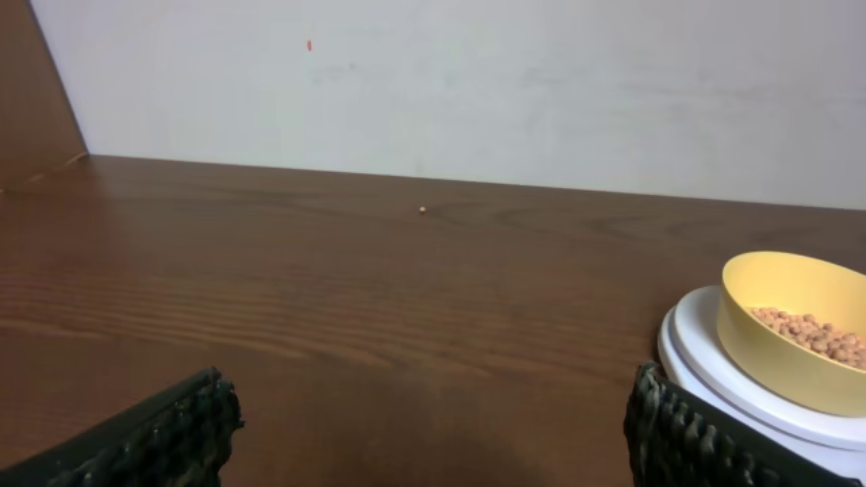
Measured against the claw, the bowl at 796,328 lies right.
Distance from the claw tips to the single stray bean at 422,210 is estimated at 440 millimeters.
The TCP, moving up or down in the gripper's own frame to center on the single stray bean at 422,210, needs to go 124 millimeters down.
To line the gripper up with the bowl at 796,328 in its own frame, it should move 244 millimeters right and 108 millimeters down.
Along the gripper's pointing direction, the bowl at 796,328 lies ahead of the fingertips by 170 millimeters.
